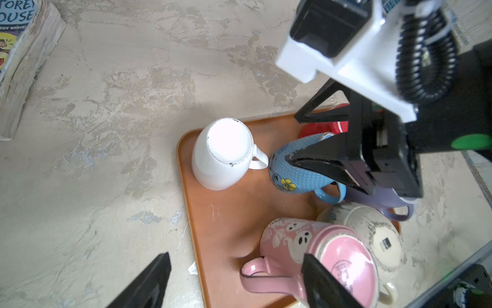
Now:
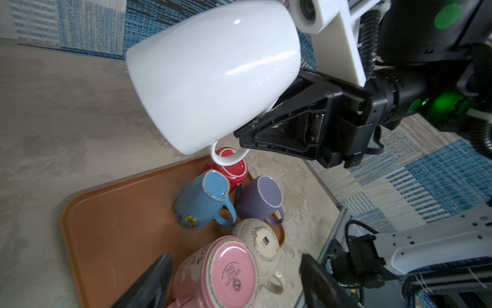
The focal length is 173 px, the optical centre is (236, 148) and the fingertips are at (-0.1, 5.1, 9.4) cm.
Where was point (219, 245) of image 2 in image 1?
[333, 235]
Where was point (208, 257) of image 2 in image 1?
[318, 245]
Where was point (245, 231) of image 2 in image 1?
[357, 220]
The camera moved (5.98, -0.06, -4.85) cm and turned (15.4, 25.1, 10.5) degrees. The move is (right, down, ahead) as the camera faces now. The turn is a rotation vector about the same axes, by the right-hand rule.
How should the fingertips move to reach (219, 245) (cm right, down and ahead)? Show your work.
Same point in image 1: (333, 235)
Lens distortion: small
With the camera's turn undone = (333, 235) rotated by (-15.4, -25.1, -10.5) degrees = (274, 269)
Shift in x = 274 - 219 = 55 px
Pixels from centre = 274 - 236 = 38 px
Depth = (focal length · move right - pixels from centre · move ahead) / shift = (173 · 5.98 - 38 · (-4.85)) / 55 = (1034.54 - (-184.3)) / 55 = 1218.84 / 55 = 22.2 cm
Right of the camera ≈ -2.1 cm
Down from the camera ≈ 11.6 cm
From the fingertips = (right, down, depth) - fingertips = (-2.1, 11.6, 22.2) - (-0.1, 5.1, 9.4) = (-2.0, 6.5, 12.8) cm
Between the fingers? no
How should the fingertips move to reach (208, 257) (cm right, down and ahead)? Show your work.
Same point in image 1: (318, 245)
Lens distortion: small
With the camera's turn undone = (318, 245) rotated by (-15.4, -25.1, -10.5) degrees = (265, 287)
Shift in x = 265 - 208 = 57 px
Pixels from centre = 265 - 236 = 29 px
Depth = (focal length · move right - pixels from centre · move ahead) / shift = (173 · 5.98 - 29 · (-4.85)) / 57 = (1034.54 - (-140.65)) / 57 = 1175.19 / 57 = 20.6 cm
Right of the camera ≈ -3.2 cm
Down from the camera ≈ 12.2 cm
From the fingertips = (right, down, depth) - fingertips = (-3.2, 12.2, 20.6) - (-0.1, 5.1, 9.4) = (-3.1, 7.1, 11.2) cm
Between the fingers? no
